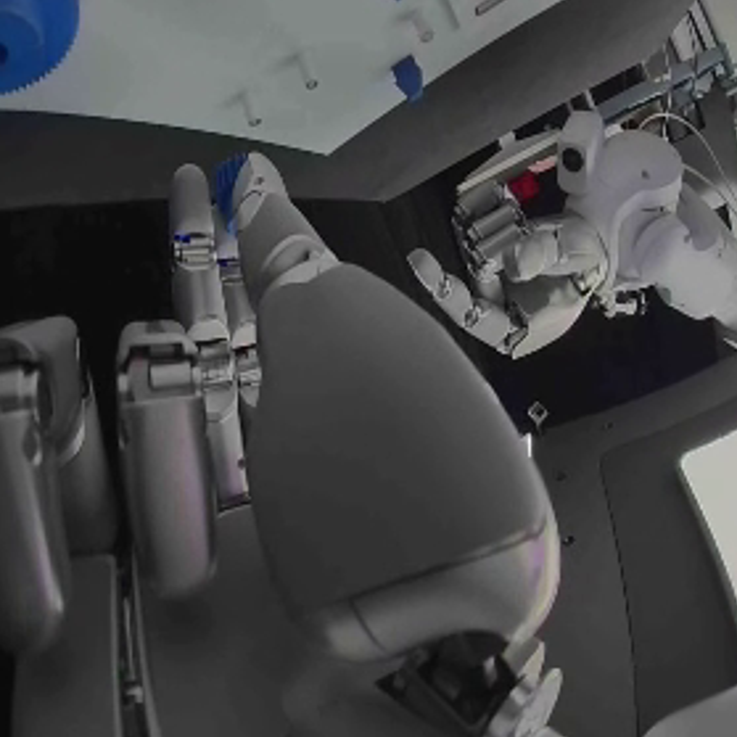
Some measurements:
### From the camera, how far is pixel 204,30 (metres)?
0.116

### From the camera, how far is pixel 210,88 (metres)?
0.156

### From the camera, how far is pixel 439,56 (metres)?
0.233

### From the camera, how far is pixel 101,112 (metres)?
0.124

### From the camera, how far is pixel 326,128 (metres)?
0.275

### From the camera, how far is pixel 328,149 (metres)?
0.321

